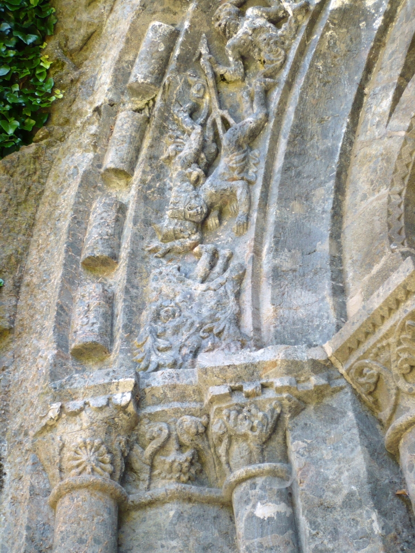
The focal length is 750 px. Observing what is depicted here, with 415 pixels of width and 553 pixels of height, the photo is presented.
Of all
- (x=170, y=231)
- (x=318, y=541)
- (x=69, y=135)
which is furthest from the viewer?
(x=69, y=135)

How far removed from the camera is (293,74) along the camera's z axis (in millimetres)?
4867

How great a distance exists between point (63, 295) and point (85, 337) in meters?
0.35

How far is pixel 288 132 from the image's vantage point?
4.62 metres

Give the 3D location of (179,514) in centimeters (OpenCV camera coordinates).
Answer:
(-12, 108, 339)

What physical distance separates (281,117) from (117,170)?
109cm

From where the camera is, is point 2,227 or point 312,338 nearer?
point 312,338

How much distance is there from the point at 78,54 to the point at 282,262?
2662 millimetres

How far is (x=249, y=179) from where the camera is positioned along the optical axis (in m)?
4.50

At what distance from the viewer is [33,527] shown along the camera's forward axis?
3.41 metres

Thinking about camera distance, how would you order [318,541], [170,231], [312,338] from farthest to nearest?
[170,231] > [312,338] > [318,541]

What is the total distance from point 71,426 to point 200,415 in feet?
2.01

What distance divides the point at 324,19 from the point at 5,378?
307 centimetres

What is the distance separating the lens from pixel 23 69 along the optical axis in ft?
17.9

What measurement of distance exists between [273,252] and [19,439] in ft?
5.46

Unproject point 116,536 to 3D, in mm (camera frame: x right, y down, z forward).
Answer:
(-401, 1142, 3303)

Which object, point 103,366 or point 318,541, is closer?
point 318,541

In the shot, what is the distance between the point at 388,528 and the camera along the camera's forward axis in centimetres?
306

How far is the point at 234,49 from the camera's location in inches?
201

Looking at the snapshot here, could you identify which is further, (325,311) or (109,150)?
(109,150)

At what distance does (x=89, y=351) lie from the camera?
4035mm

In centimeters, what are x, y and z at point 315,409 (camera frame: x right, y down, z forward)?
(50, 62, 348)

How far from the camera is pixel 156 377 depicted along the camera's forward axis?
3701 millimetres
